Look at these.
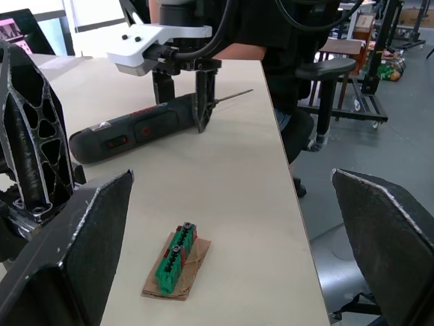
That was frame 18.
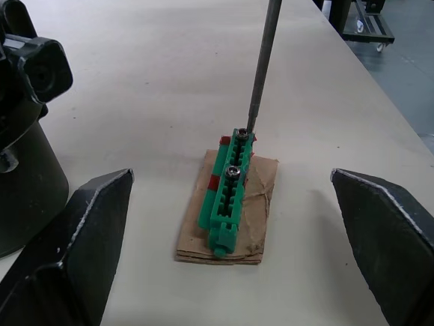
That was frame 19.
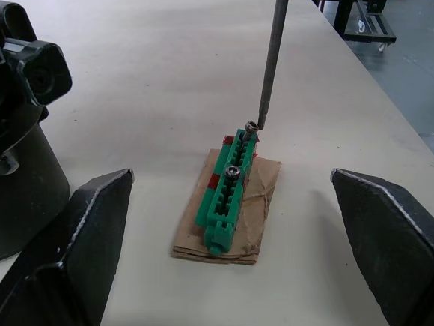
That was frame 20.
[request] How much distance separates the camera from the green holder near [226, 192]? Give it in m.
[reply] ~0.099 meters
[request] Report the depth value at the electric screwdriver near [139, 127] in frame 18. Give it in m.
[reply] ~0.315 meters
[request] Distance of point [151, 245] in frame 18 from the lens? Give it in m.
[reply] ~0.206 meters
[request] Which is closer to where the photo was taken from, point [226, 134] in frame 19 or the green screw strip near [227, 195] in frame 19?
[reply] the green screw strip near [227, 195] in frame 19
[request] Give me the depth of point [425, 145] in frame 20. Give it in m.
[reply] ~0.131 meters
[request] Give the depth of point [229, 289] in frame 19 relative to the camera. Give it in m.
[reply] ~0.084 meters
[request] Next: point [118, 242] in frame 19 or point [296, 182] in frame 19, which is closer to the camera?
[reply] point [118, 242] in frame 19
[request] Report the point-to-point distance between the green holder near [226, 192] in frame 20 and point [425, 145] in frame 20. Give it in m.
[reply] ~0.096 meters
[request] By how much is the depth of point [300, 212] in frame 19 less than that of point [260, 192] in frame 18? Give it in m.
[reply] 0.155 meters
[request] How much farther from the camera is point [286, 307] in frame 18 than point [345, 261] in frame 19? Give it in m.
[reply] 0.077 meters
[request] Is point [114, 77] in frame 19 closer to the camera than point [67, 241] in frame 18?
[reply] no
